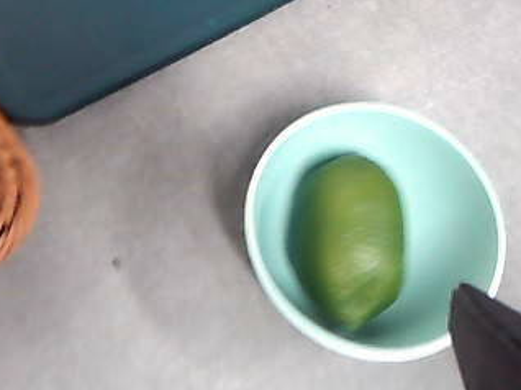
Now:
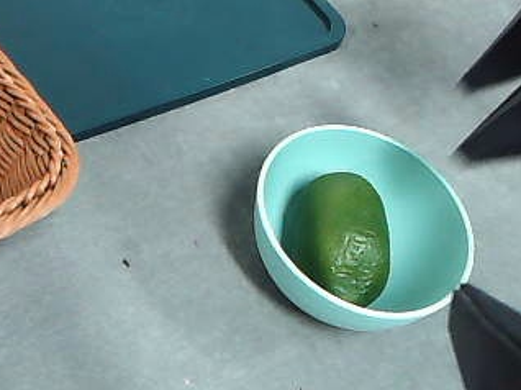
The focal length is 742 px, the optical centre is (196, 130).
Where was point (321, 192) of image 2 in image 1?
[330, 187]
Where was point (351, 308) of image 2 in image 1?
[346, 345]
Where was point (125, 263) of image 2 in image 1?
[115, 263]
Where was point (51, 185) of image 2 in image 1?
[6, 227]
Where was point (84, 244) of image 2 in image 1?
[70, 246]
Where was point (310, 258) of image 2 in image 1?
[310, 271]
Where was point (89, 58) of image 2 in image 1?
[74, 6]
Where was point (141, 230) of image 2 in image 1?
[133, 222]
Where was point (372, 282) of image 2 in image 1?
[380, 297]
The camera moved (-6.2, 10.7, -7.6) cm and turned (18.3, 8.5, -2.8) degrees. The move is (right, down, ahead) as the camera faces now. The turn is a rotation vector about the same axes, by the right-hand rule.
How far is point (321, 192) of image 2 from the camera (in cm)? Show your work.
In image 1: (330, 187)
Lens distortion: small
With the camera's turn undone = (330, 187) rotated by (-18.3, -8.5, 2.8) degrees = (215, 442)
Disparity in y = 442 − 192 = 250 px
Pixels from centre = 442 − 130 = 312 px
Depth = (focal length × move down − pixels from centre × move ahead) / disparity = (742 × 10.7 − 312 × (-7.6)) / 250 = (7939.4 − (-2371.2)) / 250 = 10310.6 / 250 = 41.2 cm
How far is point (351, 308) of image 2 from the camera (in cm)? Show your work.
In image 1: (346, 345)
Lens distortion: small
With the camera's turn undone = (346, 345) rotated by (-18.3, -8.5, 2.8) degrees = (230, 637)
Disparity in y = 637 − 308 = 329 px
Pixels from centre = 637 − 130 = 507 px
Depth = (focal length × move down − pixels from centre × move ahead) / disparity = (742 × 10.7 − 507 × (-7.6)) / 329 = (7939.4 − (-3853.2)) / 329 = 11792.6 / 329 = 35.8 cm
